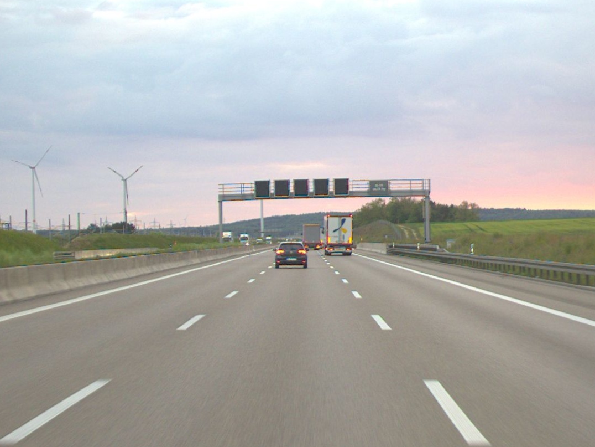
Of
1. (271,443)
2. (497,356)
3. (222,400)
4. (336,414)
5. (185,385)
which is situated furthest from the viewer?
(497,356)

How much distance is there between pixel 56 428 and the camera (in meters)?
14.9

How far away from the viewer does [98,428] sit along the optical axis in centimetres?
1493

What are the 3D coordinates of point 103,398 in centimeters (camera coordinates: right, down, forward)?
(-180, 161, 1757)

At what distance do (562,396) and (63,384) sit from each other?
16.5ft

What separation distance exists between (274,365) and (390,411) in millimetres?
5730

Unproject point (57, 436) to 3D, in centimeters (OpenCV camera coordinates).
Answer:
(-182, 160, 1437)

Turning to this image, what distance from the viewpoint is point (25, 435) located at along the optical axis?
14.4 m

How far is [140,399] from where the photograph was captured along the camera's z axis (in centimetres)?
1756

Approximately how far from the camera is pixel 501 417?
15713 millimetres

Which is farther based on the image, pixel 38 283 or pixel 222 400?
pixel 38 283

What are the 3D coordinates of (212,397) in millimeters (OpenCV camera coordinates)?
(-794, 1616, 17752)

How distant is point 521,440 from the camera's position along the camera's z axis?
46.1 ft

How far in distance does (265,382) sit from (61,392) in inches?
87.4

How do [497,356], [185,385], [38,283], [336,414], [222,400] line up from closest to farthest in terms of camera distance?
[336,414] → [222,400] → [185,385] → [497,356] → [38,283]

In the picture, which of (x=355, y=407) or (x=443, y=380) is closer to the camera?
(x=355, y=407)

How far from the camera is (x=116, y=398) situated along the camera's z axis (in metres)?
17.6

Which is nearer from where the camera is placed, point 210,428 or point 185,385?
point 210,428

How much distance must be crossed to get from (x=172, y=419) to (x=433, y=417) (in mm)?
2167

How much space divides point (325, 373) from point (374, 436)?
21.7 ft

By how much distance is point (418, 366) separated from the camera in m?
21.8

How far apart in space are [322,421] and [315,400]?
1880mm

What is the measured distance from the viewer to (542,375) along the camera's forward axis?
67.2ft
